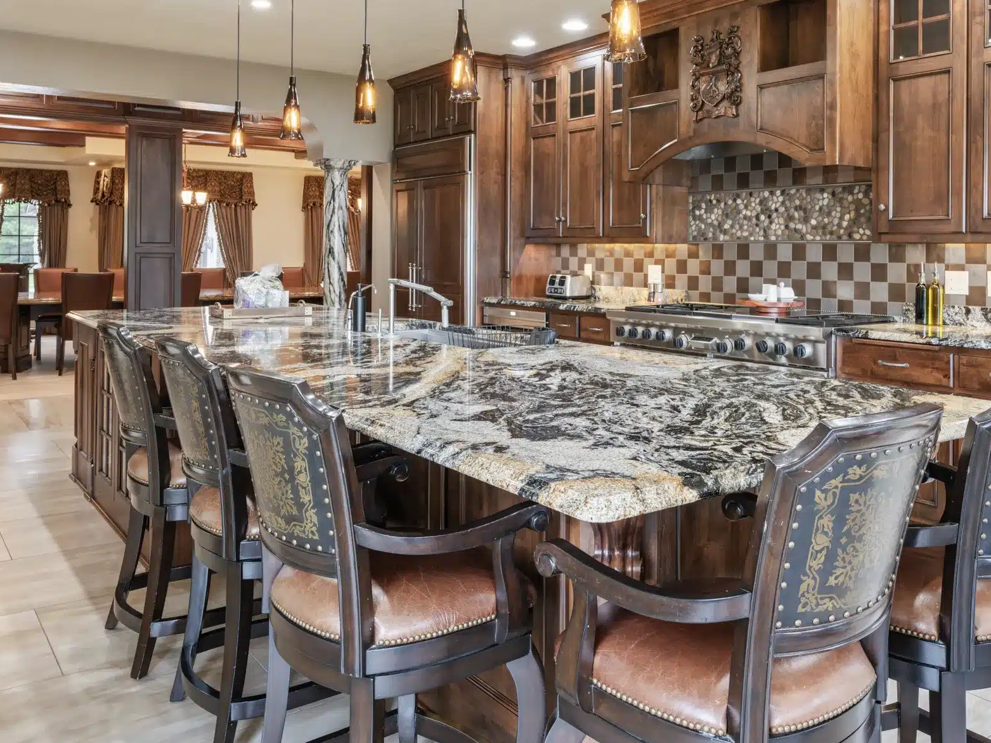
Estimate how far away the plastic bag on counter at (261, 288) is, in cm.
504.3
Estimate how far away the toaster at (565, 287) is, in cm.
621.1
